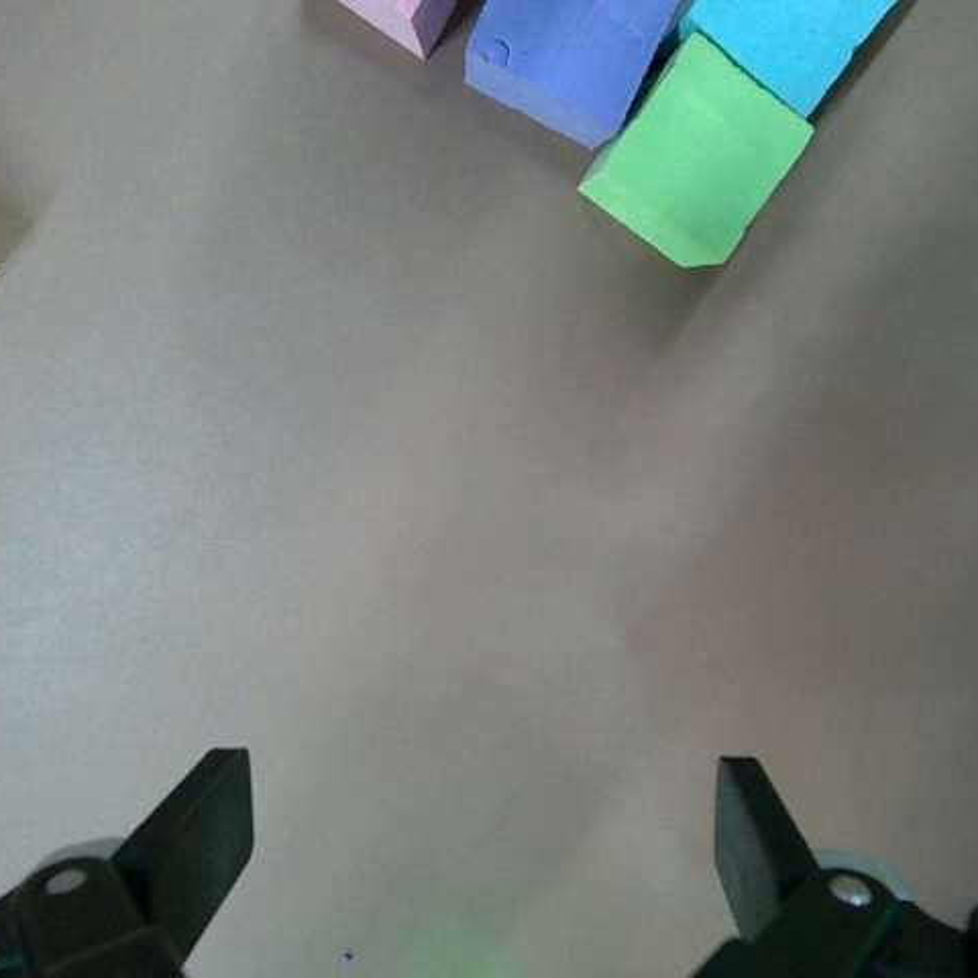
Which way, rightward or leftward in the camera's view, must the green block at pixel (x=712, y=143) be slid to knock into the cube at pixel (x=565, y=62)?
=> leftward
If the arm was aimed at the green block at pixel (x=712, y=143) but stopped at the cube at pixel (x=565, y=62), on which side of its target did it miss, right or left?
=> left
